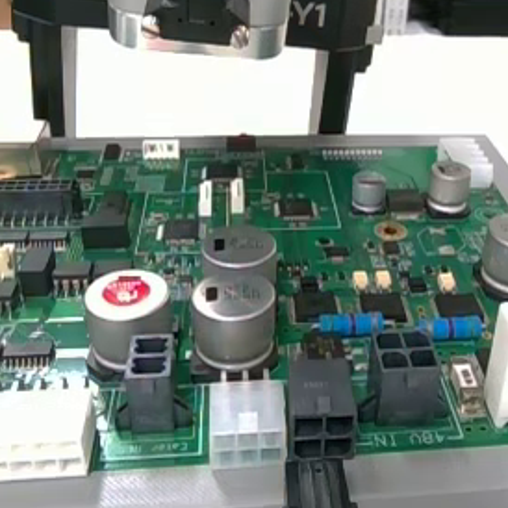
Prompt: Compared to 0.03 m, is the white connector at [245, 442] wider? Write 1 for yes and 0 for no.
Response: 0

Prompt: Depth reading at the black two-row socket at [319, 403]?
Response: 0.137 m

